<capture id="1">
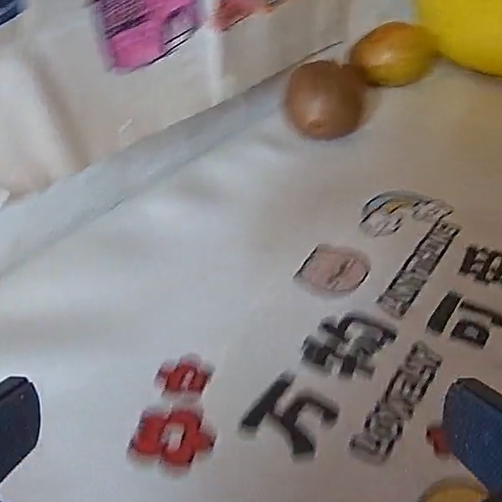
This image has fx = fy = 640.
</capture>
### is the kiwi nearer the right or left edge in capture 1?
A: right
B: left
A

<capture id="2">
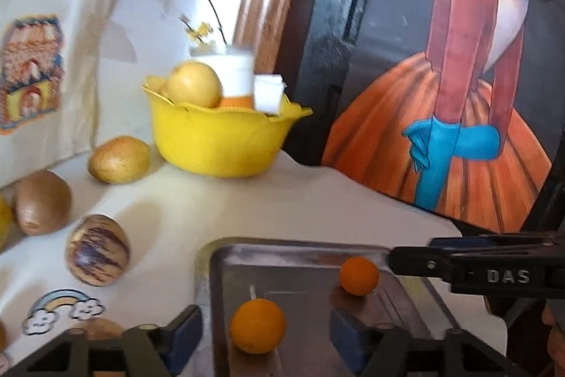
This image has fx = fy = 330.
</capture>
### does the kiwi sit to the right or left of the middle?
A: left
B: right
A

